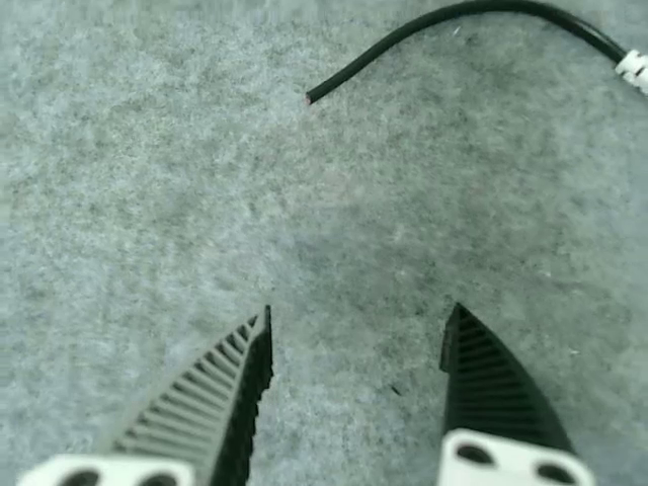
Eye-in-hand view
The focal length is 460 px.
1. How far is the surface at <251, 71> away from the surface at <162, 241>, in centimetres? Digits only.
6.2
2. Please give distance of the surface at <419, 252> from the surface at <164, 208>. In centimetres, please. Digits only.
8.5
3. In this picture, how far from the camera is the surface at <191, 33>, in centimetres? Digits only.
14.8
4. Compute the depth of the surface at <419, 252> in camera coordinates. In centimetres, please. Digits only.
14.8
